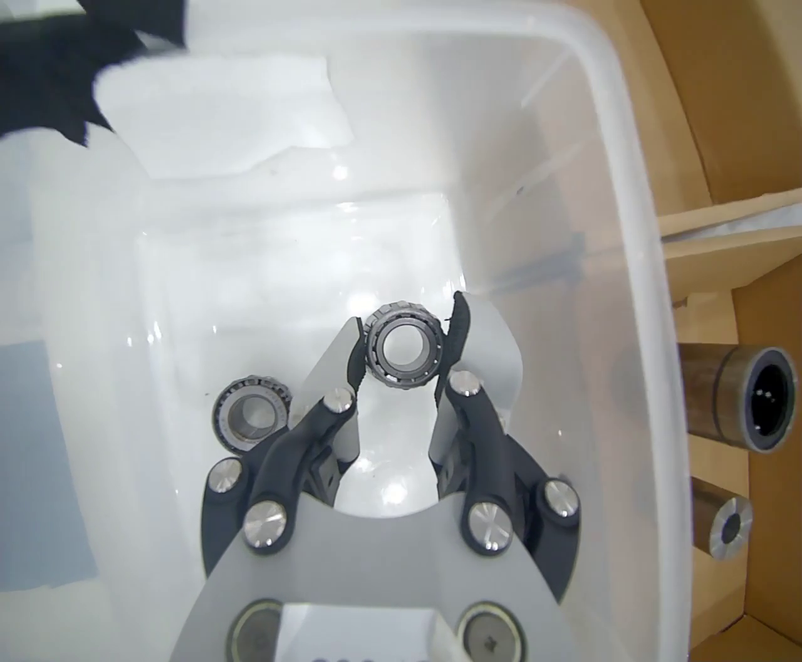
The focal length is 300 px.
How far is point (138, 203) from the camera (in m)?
0.14
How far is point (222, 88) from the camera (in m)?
0.08
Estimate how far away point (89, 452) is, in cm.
14.0
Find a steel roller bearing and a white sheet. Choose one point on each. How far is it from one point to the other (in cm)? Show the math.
Steel roller bearing: at (403, 352), depth ~ 12.1 cm
White sheet: at (220, 118), depth ~ 9.2 cm
Gap across the image ~ 9.7 cm
Depth gap = 12.1 - 9.2 = 2.9 cm
Straight-line distance = sqrt(gap across the image**2 + depth gap**2) = sqrt(9.7**2 + 2.9**2) = 10.1 cm
